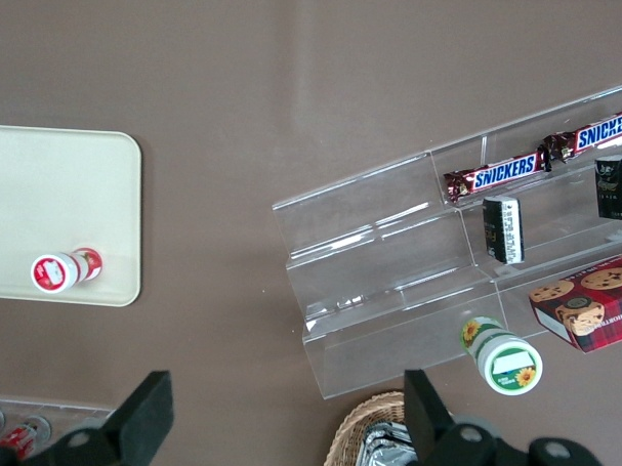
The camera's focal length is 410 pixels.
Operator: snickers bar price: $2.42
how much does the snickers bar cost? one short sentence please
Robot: the snickers bar costs $2.42.
Operator: Distance, the small red-lidded cup at pixel [64, 269] to the surface at [179, 56]?
Robot: 325 mm
Operator: Depth of the surface at [419, 257] from the viewer?
Robot: 590 mm
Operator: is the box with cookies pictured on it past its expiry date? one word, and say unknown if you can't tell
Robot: unknown
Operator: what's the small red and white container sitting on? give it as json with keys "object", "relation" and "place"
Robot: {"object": "small red and white container", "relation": "on", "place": "cream tray"}
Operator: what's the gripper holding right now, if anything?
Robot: nothing, it's empty
